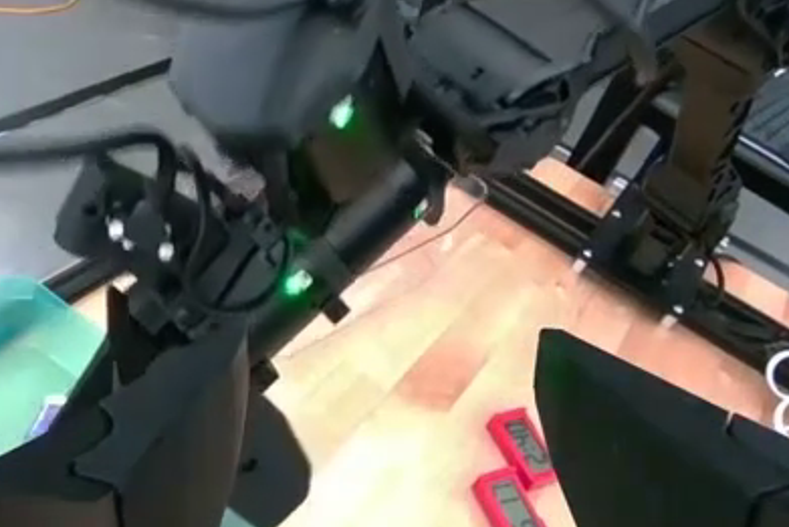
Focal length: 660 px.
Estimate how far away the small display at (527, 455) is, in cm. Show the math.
True size ≈ 6.1 cm
Endpoints: (503, 413), (543, 483)
Size in pixels = √((543 − 503)² + (483 − 413)²) = 81 px
Depth = focal length × true size / size in pixels = 660 × 6.1 / 81 = 49.7 cm
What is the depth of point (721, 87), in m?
0.47
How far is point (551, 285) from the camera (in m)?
0.70
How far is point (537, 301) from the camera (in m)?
0.68
